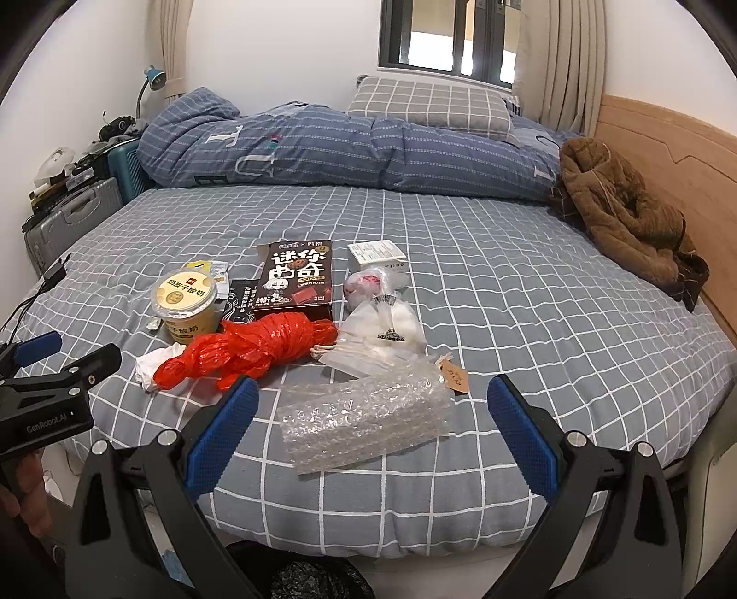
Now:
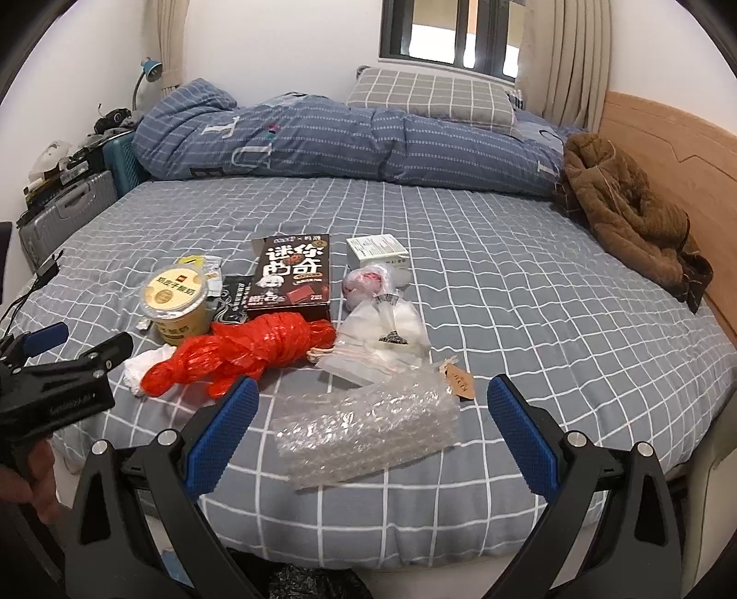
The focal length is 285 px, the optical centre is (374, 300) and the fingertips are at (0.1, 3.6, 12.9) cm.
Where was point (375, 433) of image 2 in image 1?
[372, 419]
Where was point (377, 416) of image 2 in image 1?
[375, 403]
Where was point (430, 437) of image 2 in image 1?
[424, 423]
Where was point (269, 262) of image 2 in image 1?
[274, 266]
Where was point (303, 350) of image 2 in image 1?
[307, 347]
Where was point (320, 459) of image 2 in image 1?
[322, 443]
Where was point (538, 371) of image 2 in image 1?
[531, 367]
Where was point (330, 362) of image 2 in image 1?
[332, 358]
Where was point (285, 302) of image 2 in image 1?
[290, 303]
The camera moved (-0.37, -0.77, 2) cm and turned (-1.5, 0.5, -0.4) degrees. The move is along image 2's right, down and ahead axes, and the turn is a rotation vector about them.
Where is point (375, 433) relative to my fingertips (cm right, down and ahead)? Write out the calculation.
Match in image 1: (372, 419)
Lens distortion: too large to triangulate
Depth ≈ 18.5 cm
Right of the camera ≈ 0.0 cm
Down from the camera ≈ 9.3 cm
From the fingertips = (right, down, depth) - fingertips = (0.0, 9.3, 18.5) - (0.1, 3.6, 12.9) = (-0.1, 5.7, 5.6) cm
Between the fingers? no
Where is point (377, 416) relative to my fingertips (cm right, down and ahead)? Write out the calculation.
Match in image 1: (375, 403)
Lens distortion: too large to triangulate
Depth ≈ 19.0 cm
Right of the camera ≈ 0.2 cm
Down from the camera ≈ 8.2 cm
From the fingertips = (right, down, depth) - fingertips = (0.2, 8.2, 19.0) - (0.1, 3.6, 12.9) = (0.1, 4.6, 6.1) cm
Between the fingers? no
